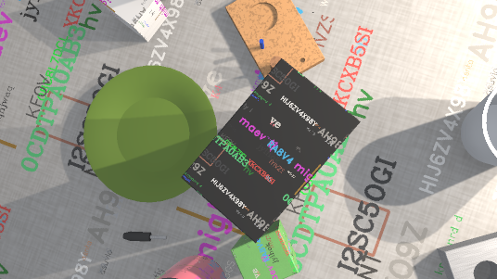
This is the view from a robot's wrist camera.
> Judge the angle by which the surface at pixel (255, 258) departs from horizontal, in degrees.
0
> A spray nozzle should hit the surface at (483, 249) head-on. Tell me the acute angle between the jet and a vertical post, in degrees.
0
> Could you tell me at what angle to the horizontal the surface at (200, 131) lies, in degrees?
23
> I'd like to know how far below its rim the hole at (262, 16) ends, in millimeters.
3
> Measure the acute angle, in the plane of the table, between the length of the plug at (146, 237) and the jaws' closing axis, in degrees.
1
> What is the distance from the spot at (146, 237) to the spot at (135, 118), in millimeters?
133
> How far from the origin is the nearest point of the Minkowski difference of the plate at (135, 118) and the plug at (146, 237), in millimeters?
35
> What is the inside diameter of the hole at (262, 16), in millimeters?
32
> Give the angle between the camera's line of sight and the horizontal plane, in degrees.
83
